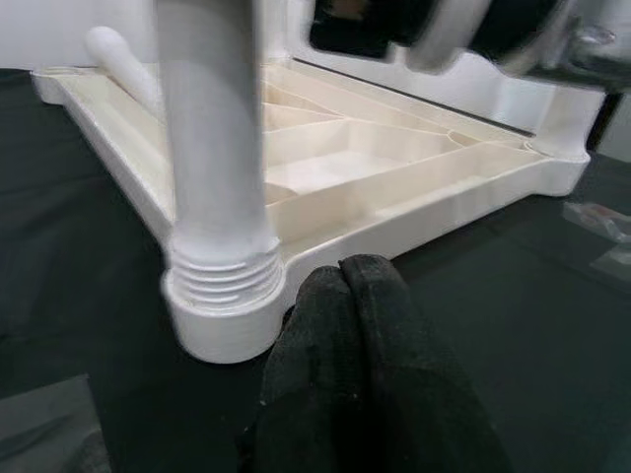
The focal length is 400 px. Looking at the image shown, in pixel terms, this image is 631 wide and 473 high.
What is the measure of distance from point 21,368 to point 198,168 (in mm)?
105

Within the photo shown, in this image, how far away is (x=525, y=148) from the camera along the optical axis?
0.32m

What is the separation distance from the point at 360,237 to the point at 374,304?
0.365 ft

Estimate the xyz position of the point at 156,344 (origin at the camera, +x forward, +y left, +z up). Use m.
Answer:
(0.161, 0.066, -0.044)

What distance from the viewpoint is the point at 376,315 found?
0.230 ft

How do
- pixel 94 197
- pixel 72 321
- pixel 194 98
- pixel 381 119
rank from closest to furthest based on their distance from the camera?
pixel 194 98, pixel 72 321, pixel 94 197, pixel 381 119

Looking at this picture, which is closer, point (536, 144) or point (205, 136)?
point (205, 136)

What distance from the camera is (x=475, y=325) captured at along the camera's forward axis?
0.19 meters

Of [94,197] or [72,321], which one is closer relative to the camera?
[72,321]

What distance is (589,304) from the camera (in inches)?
8.34

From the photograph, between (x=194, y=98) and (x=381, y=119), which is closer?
(x=194, y=98)

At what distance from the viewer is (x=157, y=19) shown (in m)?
0.10

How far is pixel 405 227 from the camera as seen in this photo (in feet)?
0.69

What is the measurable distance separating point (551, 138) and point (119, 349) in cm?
31.6

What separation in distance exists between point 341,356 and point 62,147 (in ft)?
1.17

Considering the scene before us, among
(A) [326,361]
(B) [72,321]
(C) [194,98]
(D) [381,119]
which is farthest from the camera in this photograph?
(D) [381,119]

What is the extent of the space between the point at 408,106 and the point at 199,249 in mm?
290

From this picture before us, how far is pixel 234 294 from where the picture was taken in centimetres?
13.9

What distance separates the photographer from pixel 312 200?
198mm

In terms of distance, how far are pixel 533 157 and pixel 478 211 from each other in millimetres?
84

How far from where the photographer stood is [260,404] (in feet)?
0.20

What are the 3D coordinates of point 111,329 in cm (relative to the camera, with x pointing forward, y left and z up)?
(16.6, 8.6, -3.9)

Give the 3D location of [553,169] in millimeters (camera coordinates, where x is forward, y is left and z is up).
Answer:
(306, -178, 50)
